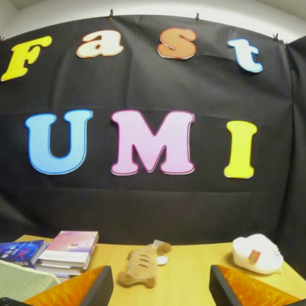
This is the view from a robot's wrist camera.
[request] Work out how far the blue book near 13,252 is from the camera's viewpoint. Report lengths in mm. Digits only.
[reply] 531
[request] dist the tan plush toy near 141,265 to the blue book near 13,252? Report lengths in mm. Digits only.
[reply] 499
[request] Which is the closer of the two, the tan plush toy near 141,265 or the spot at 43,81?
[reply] tan plush toy near 141,265
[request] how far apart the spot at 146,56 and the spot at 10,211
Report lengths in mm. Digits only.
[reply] 1117
